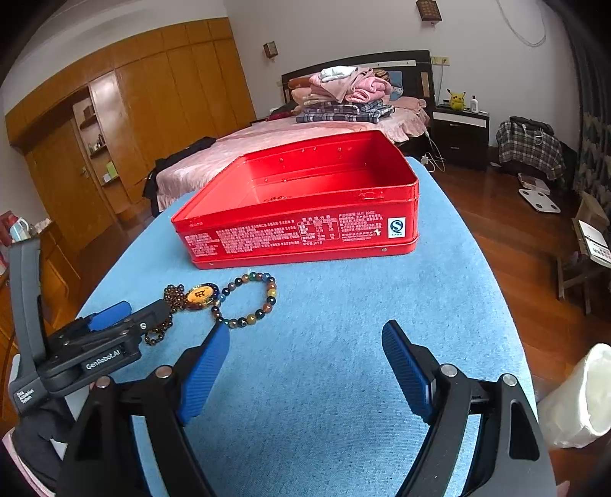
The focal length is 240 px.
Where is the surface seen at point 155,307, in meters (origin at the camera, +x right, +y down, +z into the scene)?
(-0.123, 0.038, 0.162)

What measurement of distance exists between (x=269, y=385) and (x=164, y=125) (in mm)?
3425

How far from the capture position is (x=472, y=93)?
1.27m

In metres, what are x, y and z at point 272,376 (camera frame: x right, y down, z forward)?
(-0.022, 0.078, 0.144)

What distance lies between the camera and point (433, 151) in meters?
1.58

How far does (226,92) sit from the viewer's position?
9.048 ft

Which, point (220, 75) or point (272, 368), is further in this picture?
point (220, 75)

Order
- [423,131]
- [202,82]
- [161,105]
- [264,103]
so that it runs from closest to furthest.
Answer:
[423,131] < [161,105] < [202,82] < [264,103]

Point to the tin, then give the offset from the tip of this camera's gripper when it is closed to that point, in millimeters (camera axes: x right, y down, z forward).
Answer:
[298,233], offset (-7, -60, 74)

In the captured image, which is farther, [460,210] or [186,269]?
[460,210]

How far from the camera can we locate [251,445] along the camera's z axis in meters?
0.11

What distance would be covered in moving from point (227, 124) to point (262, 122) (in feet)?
4.11

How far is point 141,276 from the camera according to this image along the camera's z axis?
11.05 inches

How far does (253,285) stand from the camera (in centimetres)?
21.7

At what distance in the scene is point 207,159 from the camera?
1114 millimetres

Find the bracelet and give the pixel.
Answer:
[272,293]

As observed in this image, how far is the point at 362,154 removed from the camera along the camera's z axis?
352 mm

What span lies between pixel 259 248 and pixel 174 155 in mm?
1841

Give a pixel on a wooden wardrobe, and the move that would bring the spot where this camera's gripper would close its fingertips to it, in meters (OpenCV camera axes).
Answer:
(153, 115), offset (-1.993, -1.938, 2.010)

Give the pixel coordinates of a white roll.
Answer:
[573, 398]

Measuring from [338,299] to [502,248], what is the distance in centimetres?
108.6
